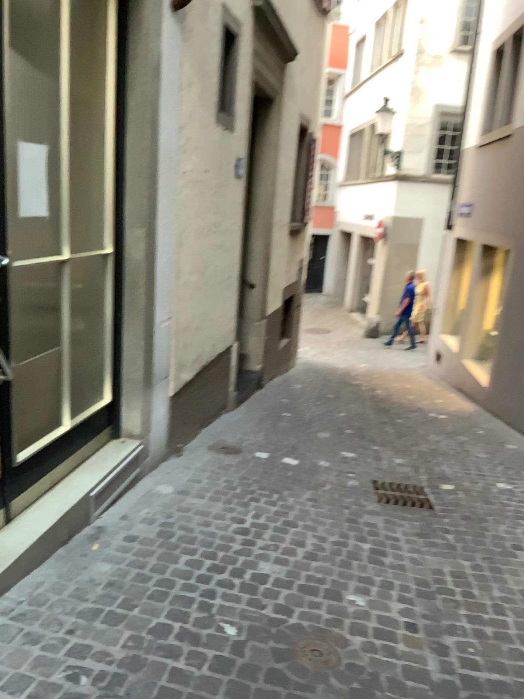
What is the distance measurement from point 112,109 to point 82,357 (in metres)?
1.22

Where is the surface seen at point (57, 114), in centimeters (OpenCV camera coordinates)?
(-83, -92, 238)

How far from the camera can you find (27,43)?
2129 millimetres

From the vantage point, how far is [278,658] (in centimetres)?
207

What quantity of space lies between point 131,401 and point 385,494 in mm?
1729

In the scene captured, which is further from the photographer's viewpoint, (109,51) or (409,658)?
(109,51)

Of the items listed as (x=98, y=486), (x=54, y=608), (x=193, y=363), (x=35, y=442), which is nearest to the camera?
(x=54, y=608)

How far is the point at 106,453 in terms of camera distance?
10.2 feet

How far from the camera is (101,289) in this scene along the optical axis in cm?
309

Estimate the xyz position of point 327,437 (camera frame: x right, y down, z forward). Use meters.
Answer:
(0.56, 0.80, 4.91)

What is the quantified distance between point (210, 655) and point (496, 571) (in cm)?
165

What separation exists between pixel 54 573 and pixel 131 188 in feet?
6.28

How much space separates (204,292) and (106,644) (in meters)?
2.45

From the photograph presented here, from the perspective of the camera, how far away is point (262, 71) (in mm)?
4902

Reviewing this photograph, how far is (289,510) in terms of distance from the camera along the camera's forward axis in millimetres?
3330

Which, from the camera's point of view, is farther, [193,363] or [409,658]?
[193,363]

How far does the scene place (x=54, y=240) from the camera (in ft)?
8.57

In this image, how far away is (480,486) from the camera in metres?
4.14

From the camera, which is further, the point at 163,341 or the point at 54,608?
the point at 163,341

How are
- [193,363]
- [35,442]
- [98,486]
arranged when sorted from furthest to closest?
[193,363]
[98,486]
[35,442]

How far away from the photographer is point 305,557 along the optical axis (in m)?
2.81

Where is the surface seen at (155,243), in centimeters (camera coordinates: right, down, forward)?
(-58, -54, 320)

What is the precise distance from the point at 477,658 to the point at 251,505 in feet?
4.65
